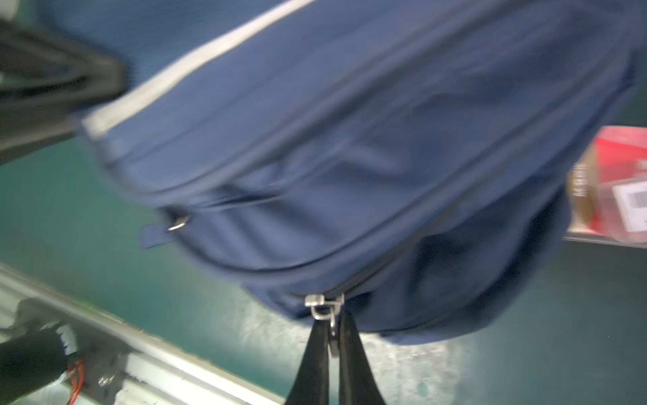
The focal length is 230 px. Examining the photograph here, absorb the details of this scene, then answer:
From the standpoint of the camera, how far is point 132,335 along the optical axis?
28.2cm

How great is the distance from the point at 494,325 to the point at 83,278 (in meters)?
0.491

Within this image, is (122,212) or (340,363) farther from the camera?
(122,212)

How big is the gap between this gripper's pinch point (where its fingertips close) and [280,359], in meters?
0.184

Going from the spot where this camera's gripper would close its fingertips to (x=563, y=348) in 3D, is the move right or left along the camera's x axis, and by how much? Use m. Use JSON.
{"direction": "right", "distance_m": 0.184}

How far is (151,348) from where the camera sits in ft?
0.900

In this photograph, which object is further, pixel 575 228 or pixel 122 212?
pixel 122 212

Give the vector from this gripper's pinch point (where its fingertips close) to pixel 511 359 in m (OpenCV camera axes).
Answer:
(0.149, 0.075, 0.091)

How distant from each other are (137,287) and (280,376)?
21.0 centimetres

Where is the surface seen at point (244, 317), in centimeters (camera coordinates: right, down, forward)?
(-9.5, 12.3, 24.8)

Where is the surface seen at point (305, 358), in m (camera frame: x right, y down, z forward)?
(-0.008, 0.047, 0.070)

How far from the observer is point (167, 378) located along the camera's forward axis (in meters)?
0.267

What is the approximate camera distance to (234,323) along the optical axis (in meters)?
0.251

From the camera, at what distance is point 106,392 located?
0.281 meters

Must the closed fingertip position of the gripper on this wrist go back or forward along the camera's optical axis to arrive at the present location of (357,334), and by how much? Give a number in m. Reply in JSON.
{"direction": "back", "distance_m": 0.019}

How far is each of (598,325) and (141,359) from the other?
0.460m

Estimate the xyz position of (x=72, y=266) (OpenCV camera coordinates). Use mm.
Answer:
(-361, 90, 315)

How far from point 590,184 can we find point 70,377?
583 millimetres

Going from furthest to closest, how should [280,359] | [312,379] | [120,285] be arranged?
[120,285] → [280,359] → [312,379]

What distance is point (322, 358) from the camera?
0.070 metres

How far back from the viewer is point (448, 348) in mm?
197

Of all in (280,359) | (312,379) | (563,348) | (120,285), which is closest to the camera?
(312,379)

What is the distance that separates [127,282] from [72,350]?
0.339 ft

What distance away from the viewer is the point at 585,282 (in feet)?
0.579

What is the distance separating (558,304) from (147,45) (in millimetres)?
293

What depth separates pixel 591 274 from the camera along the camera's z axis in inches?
6.93

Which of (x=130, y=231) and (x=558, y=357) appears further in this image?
(x=130, y=231)
